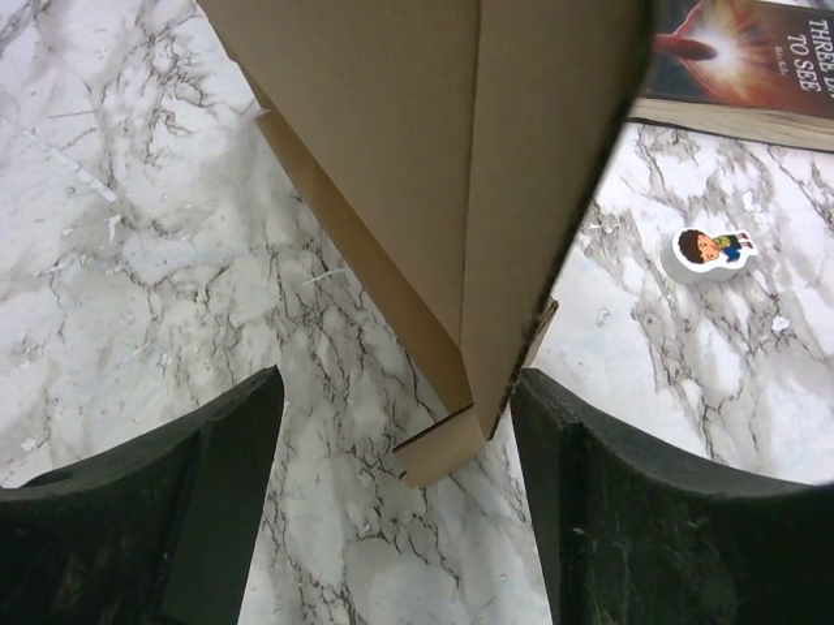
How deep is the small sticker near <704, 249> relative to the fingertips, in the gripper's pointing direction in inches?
5.2 inches in the pointing direction.
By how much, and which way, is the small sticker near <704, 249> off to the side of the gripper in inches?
6.8 inches right.
